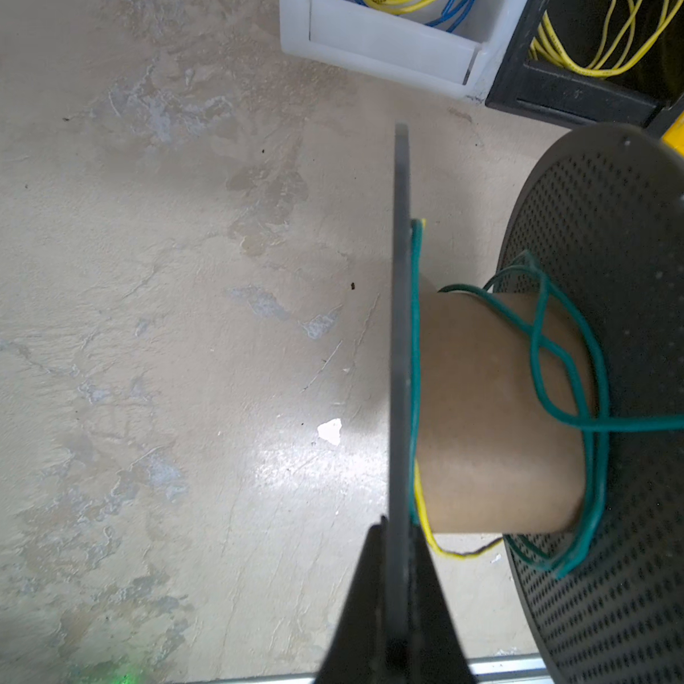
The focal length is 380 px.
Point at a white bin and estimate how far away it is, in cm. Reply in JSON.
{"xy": [336, 32], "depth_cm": 20.4}
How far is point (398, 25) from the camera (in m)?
0.204
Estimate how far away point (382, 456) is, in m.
0.278
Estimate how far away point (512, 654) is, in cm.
32.0
